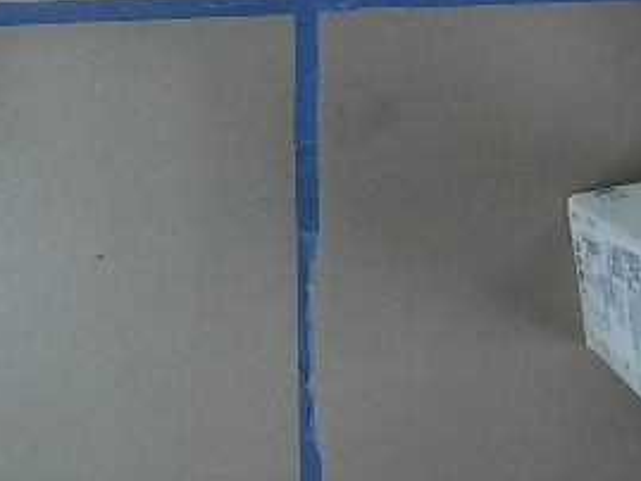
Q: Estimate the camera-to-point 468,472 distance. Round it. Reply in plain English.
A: Estimated at 21 inches.
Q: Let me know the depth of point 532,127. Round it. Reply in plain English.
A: It's roughly 19 inches from the lens.
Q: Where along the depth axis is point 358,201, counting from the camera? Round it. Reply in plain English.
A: Looks like 19 inches.
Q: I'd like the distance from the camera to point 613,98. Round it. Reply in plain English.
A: 19 inches.
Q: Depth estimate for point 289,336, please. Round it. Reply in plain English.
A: The camera is 20 inches from point 289,336.
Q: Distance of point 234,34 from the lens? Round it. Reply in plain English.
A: About 18 inches from the camera.
